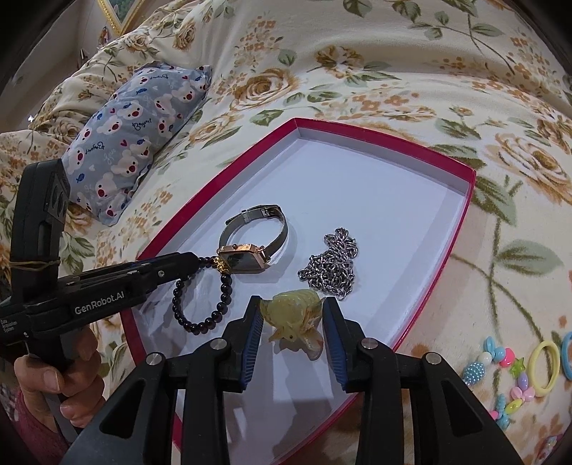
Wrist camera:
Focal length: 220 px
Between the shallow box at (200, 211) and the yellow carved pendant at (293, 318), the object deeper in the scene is the shallow box.
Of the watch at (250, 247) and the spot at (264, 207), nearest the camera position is the watch at (250, 247).
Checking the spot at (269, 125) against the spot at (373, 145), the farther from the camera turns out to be the spot at (269, 125).
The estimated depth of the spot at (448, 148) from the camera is 18.0 centimetres.
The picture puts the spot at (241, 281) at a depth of 16.8 centimetres.
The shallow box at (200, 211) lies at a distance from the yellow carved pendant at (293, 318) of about 15.9 centimetres.
